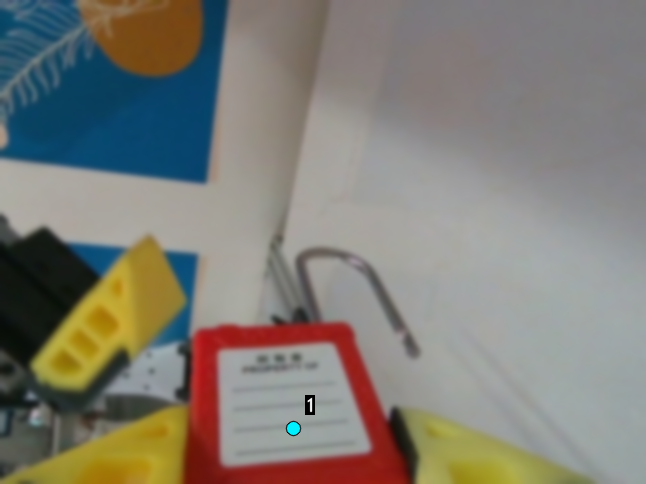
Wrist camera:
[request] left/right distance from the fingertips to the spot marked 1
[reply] Left by 0.1cm
